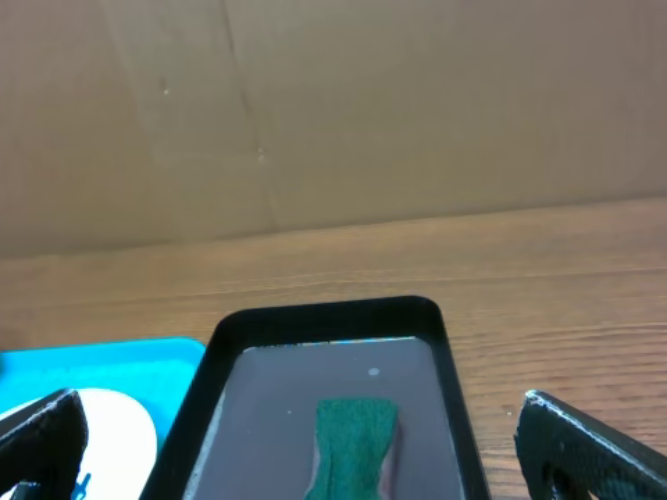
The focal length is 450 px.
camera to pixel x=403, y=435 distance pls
30.7 centimeters.

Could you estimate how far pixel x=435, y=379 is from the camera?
35.0 centimeters.

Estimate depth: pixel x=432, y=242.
56.3 centimeters.

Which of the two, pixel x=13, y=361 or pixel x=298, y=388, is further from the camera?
Pixel x=13, y=361.

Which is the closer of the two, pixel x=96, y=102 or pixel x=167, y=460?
Pixel x=167, y=460.

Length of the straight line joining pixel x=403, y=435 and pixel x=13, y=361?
39.1 centimeters.

